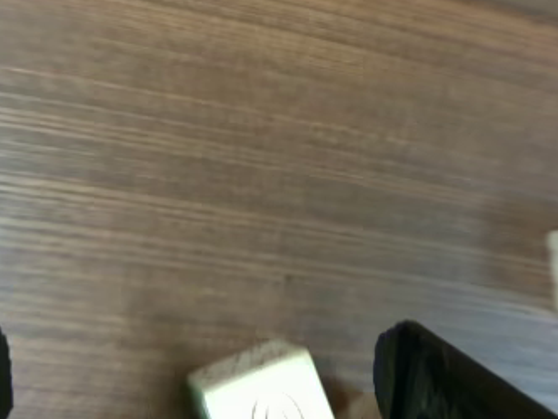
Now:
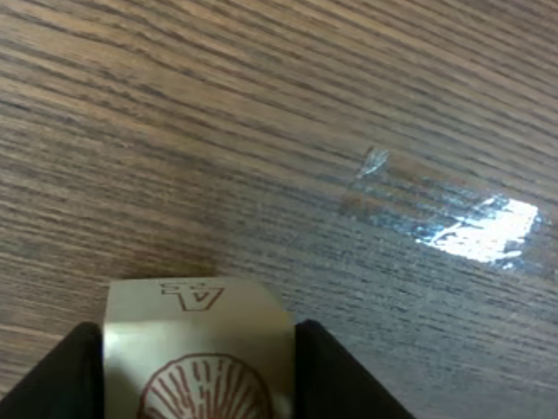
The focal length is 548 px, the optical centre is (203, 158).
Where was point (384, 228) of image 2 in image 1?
out of view
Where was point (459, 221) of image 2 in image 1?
out of view
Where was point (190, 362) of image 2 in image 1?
out of view
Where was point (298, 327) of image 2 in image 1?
on the gripper
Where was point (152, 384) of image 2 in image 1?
out of view
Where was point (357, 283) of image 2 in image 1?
out of view
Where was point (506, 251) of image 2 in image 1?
out of view
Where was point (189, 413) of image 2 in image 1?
out of view
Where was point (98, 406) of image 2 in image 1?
on the gripper
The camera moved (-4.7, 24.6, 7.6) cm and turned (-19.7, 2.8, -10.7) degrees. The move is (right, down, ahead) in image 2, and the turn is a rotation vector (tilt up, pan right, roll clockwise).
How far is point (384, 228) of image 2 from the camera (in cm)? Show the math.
Same point in image 1: out of view, so can't triangulate
Depth by eye ≈ 13.1 cm
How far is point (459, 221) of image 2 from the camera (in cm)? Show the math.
Same point in image 1: out of view, so can't triangulate
Depth by eye ≈ 13.5 cm
